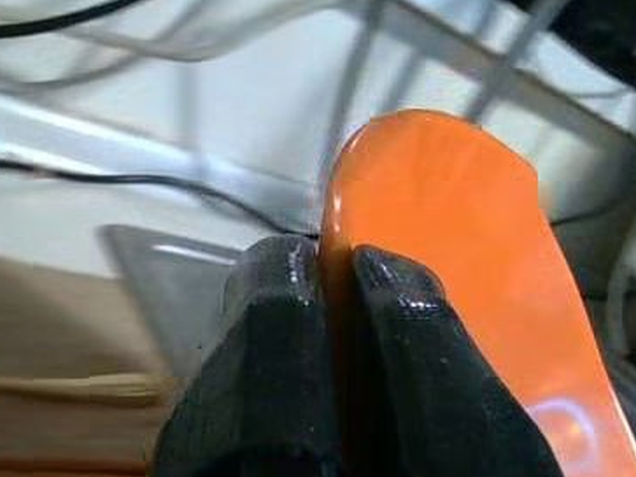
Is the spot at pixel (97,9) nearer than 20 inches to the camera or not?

yes

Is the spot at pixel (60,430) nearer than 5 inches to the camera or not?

no

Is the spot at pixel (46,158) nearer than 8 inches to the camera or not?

no

